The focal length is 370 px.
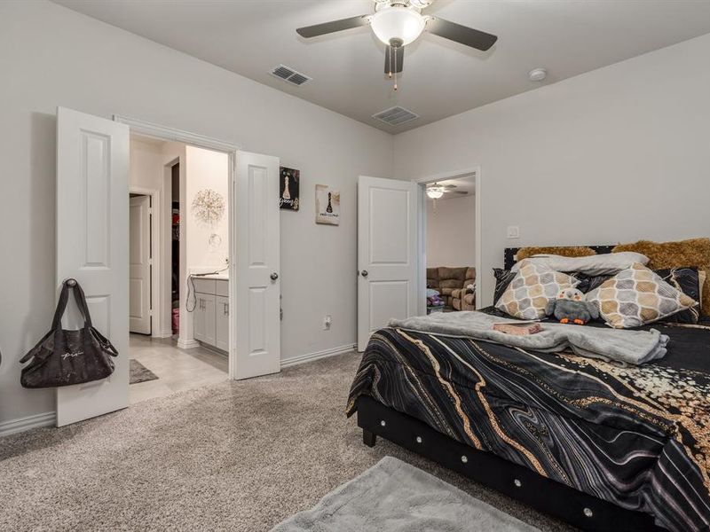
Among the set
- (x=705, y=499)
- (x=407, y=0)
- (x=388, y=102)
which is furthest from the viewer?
(x=388, y=102)

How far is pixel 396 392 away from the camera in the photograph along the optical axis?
1827mm

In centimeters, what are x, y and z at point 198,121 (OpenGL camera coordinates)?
(-131, 121, -315)

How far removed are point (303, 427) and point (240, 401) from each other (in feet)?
2.36

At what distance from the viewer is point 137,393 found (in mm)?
3008

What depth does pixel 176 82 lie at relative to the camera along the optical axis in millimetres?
3041

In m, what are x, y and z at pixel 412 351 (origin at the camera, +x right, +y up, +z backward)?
(0.28, -0.42, -1.79)

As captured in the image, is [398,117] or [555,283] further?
[398,117]

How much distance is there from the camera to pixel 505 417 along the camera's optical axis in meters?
1.41

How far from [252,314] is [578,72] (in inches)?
143

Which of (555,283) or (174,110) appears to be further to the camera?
(174,110)

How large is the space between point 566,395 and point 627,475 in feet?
0.88

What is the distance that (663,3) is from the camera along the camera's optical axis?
7.50 ft

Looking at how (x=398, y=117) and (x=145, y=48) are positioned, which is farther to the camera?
(x=398, y=117)

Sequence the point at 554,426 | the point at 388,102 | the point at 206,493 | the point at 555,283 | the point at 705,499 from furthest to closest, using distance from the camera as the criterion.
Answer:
the point at 388,102 → the point at 555,283 → the point at 206,493 → the point at 554,426 → the point at 705,499

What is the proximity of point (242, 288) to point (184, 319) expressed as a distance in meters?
1.78

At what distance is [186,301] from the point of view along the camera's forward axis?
4.66 m

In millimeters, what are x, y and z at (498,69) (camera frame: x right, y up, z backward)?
(1252, 1710, -3150)

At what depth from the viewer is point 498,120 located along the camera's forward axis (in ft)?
12.4

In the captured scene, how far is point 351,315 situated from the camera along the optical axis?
4.34 metres

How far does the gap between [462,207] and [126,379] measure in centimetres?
746

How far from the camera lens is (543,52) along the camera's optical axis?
2884 millimetres

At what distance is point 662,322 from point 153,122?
12.3 feet
